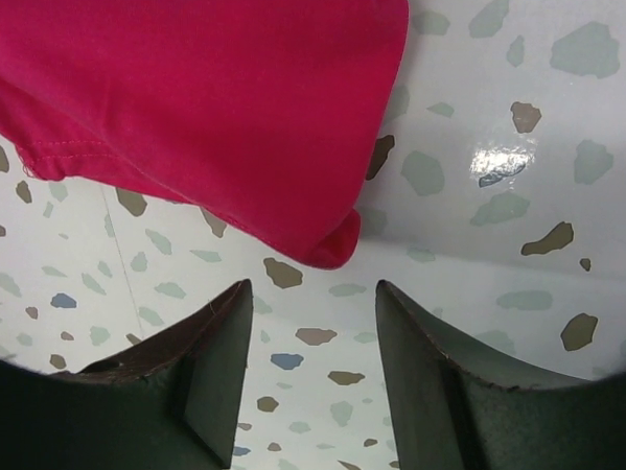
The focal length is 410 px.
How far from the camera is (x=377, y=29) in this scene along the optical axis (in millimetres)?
122

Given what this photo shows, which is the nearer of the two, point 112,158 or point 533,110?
point 533,110

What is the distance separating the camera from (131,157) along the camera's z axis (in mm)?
143

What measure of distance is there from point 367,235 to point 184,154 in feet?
0.253

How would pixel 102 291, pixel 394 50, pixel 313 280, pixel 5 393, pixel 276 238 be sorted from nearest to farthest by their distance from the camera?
1. pixel 5 393
2. pixel 394 50
3. pixel 276 238
4. pixel 313 280
5. pixel 102 291

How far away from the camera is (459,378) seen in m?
0.064

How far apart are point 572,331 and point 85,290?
0.242m

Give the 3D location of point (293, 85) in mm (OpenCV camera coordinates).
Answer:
(-6, -47, 130)

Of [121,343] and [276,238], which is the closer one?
[276,238]

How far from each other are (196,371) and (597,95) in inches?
5.46

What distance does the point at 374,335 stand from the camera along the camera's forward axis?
0.195 metres

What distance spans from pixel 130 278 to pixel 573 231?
0.202 m

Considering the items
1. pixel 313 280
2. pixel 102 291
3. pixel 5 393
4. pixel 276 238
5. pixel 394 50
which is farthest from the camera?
pixel 102 291

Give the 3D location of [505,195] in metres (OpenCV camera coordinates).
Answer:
(0.069, -0.014, 0.147)

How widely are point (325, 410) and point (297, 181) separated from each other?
0.484ft

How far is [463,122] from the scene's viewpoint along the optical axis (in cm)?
13.9

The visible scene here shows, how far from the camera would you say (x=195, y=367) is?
7.9cm

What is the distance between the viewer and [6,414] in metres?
0.037

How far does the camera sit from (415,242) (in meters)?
0.165

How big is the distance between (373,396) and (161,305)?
0.401 feet

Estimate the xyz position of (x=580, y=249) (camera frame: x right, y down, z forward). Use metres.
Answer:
(0.099, 0.005, 0.150)

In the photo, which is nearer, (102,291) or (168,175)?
(168,175)

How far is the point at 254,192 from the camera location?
142mm
